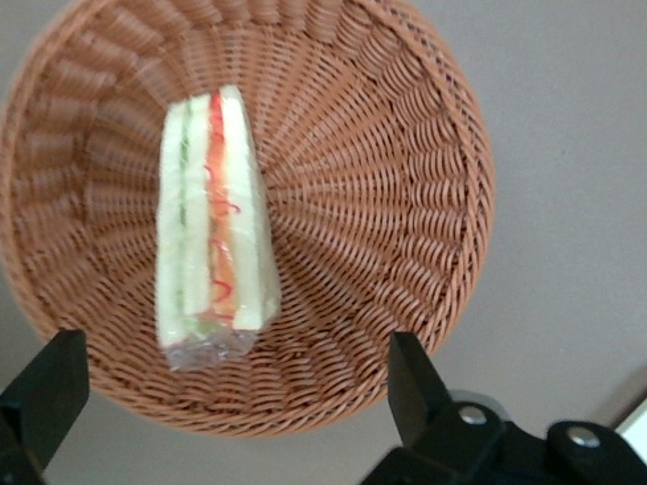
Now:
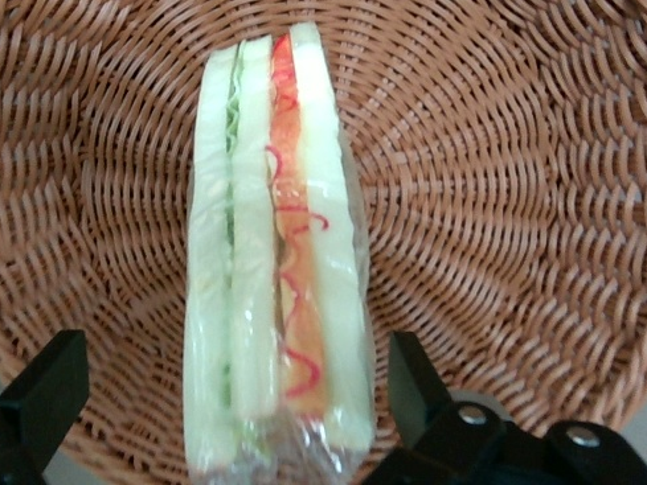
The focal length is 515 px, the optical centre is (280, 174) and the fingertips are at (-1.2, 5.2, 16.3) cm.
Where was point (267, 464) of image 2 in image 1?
[203, 340]
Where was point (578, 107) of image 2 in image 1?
[415, 130]
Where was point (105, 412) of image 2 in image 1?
[108, 352]
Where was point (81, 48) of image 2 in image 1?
[83, 105]
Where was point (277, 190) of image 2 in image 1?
[210, 192]
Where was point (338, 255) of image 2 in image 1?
[244, 227]
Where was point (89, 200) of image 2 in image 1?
[91, 207]
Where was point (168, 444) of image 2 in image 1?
[153, 374]
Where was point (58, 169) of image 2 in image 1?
[70, 187]
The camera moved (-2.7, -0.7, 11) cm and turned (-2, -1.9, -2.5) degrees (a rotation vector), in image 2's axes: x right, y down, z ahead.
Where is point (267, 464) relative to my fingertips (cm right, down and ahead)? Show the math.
In image 1: (203, 340)
Lens distortion: small
Without the rotation = (203, 340) rotated by (2, 1.9, 2.5) degrees = (214, 317)
Parallax in y = 317 - 464 = -147 px
Pixels from centre = 317 - 174 = 143 px
Depth = (focal length × move down - pixels from centre × move ahead) / parallax = (515 × (-0.7) - 143 × 11) / (-147) = (-360.5 - 1573) / (-147) = -1933.5 / (-147) = 13.2 cm
Right of the camera = (x - centre x) × depth / focal length = (267 - 280) × 13.2 / 515 = -0.3 cm
Down from the camera = (y - centre y) × depth / focal length = (464 - 174) × 13.2 / 515 = 7.4 cm
From the fingertips = (right, down, depth) - fingertips = (-0.3, 7.4, 13.2) - (-1.2, 5.2, 16.3) = (0.9, 2.2, -3.1) cm
Is that point where the fingertips would close? maybe
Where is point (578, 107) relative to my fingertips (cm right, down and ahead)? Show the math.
In image 1: (415, 130)
Lens distortion: small
Without the rotation = (415, 130) rotated by (2, 1.9, 2.5) degrees = (436, 118)
Parallax in x = 436 - 578 = -142 px
Pixels from centre = 436 - 280 = 156 px
Depth = (focal length × move right - pixels from centre × move ahead) / parallax = (515 × (-2.7) - 156 × 11) / (-142) = (-1390.5 - 1716) / (-142) = -3106.5 / (-142) = 21.9 cm
Right of the camera = (x - centre x) × depth / focal length = (578 - 280) × 21.9 / 515 = 12.7 cm
Down from the camera = (y - centre y) × depth / focal length = (107 - 174) × 21.9 / 515 = -2.8 cm
From the fingertips = (right, down, depth) - fingertips = (12.7, -2.8, 21.9) - (-1.2, 5.2, 16.3) = (13.9, -8.0, 5.6) cm
Is that point where the fingertips would close? no
